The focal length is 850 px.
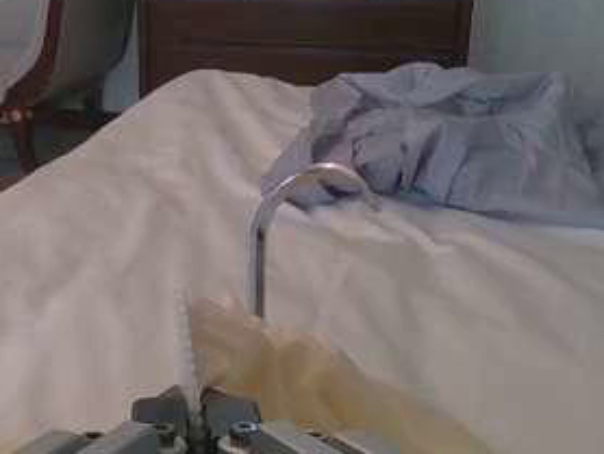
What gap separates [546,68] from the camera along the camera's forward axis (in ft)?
11.065

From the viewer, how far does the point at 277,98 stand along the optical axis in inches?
57.82

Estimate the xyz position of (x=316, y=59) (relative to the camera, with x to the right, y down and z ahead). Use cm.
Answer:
(4.2, -58.1, 299.7)

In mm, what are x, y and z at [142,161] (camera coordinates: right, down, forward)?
(-209, -86, 1103)

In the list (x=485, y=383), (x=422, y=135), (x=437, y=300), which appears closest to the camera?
(x=485, y=383)

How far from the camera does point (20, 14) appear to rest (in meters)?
3.399

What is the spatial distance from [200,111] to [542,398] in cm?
85.8

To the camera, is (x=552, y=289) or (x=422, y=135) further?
(x=422, y=135)

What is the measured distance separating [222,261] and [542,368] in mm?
288

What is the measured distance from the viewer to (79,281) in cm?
72.6

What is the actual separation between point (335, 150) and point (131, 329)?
1.364 feet

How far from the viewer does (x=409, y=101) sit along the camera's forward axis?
1104 millimetres

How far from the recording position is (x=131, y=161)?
3.618ft

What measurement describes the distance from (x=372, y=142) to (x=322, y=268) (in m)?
0.245

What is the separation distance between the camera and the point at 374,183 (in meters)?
0.989

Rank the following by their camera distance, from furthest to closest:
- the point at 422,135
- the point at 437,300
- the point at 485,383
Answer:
the point at 422,135, the point at 437,300, the point at 485,383

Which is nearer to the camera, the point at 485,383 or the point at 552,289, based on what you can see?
the point at 485,383

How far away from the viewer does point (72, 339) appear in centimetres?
62.8

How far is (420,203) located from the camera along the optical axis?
992mm

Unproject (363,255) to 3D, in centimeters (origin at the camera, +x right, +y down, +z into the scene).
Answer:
(5.5, 2.6, 81.6)

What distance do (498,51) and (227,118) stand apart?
89.11 inches

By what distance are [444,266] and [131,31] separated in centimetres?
298.4

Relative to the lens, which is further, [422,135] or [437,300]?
[422,135]
